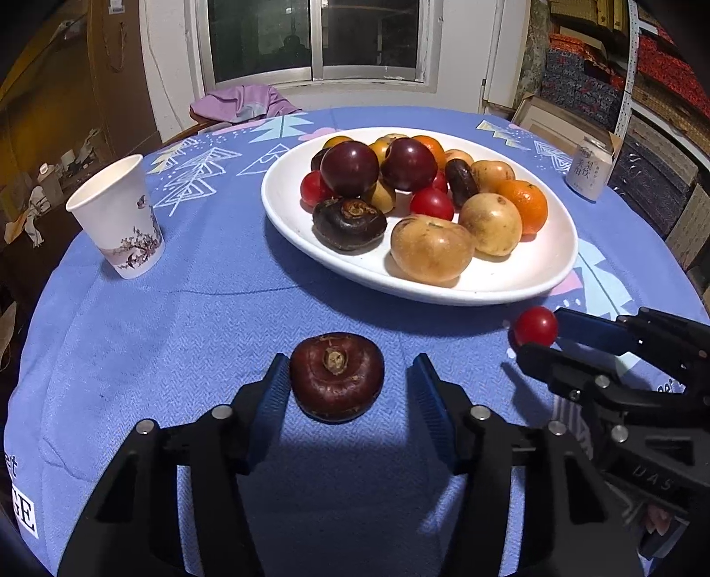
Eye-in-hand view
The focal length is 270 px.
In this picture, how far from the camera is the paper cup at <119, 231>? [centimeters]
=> ~13.9 cm
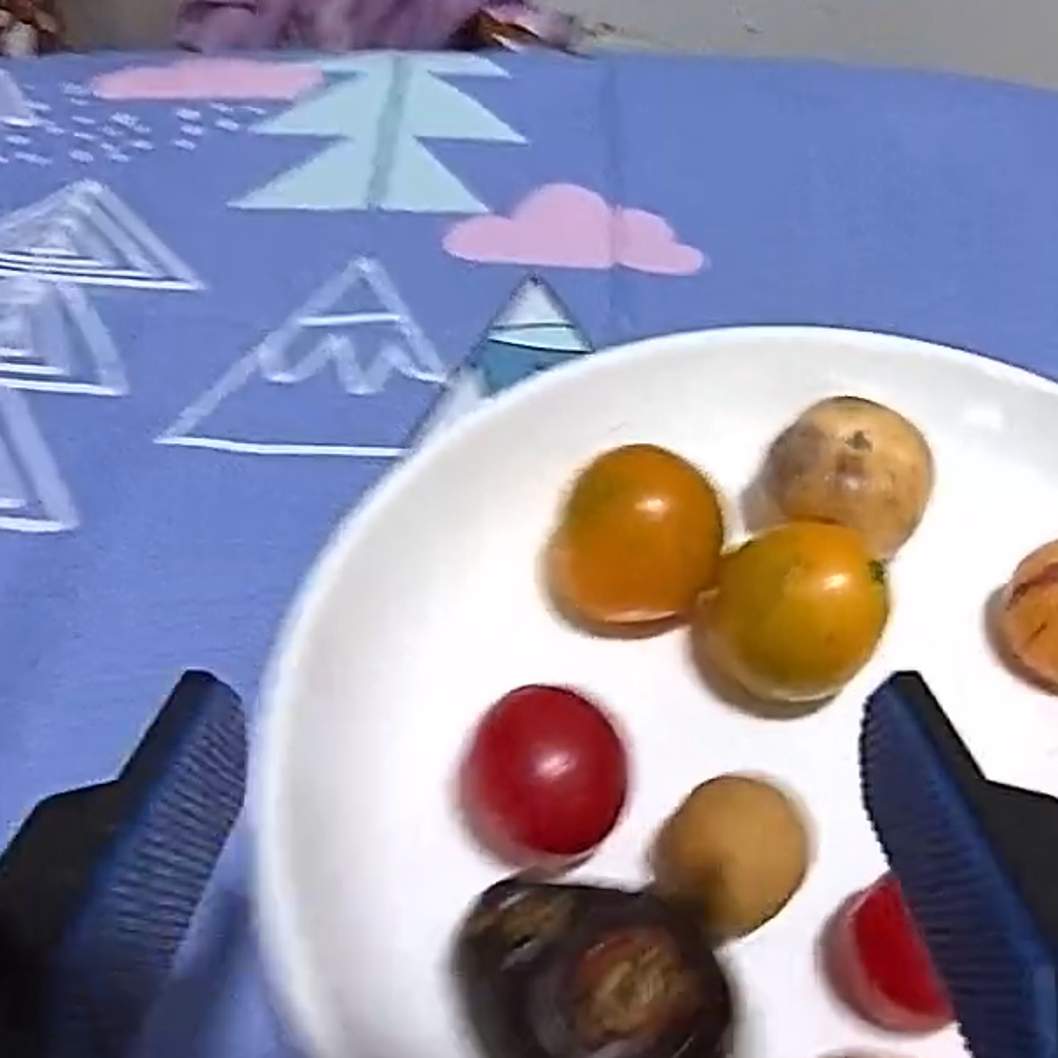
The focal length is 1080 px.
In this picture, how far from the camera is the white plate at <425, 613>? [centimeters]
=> ~21.9 cm
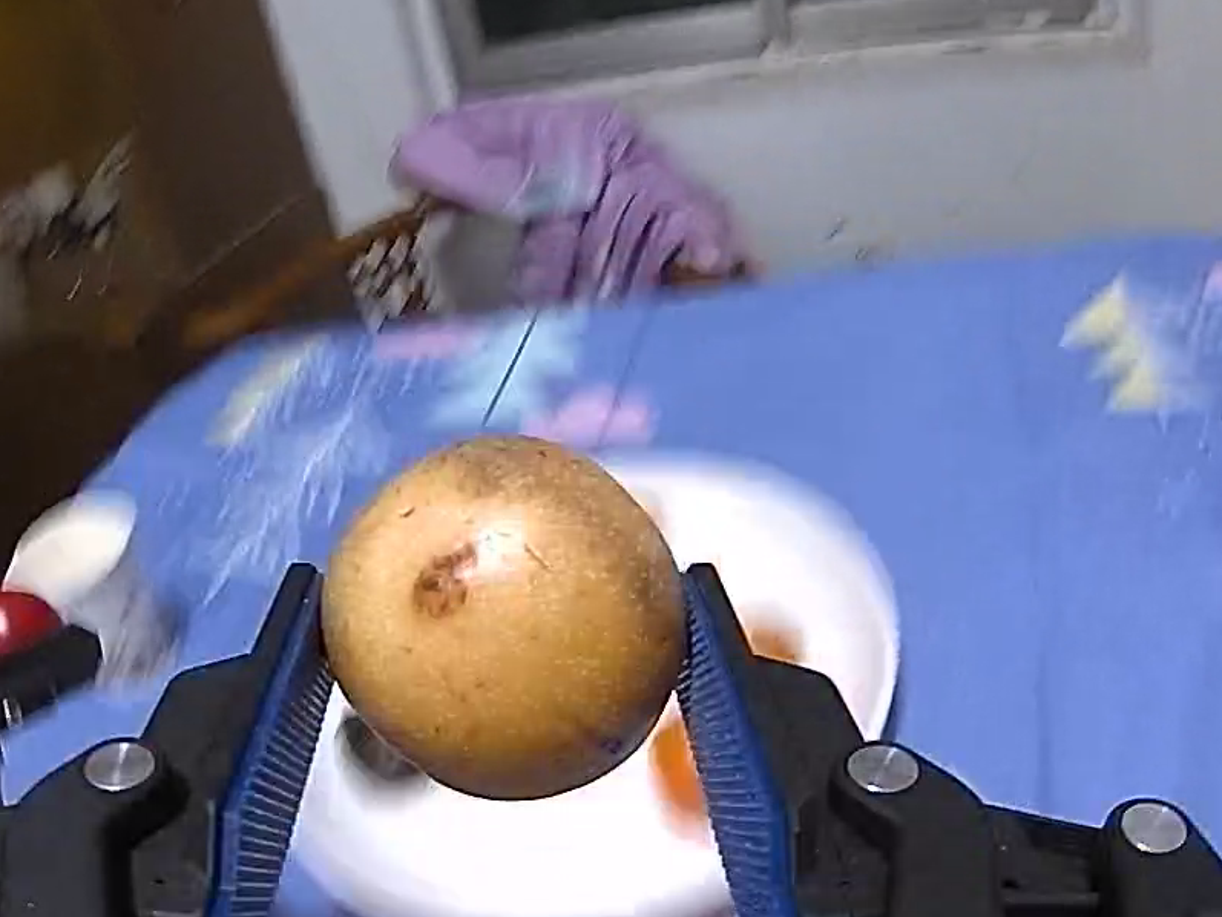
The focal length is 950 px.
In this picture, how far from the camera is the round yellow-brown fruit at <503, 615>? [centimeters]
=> ~9.7 cm
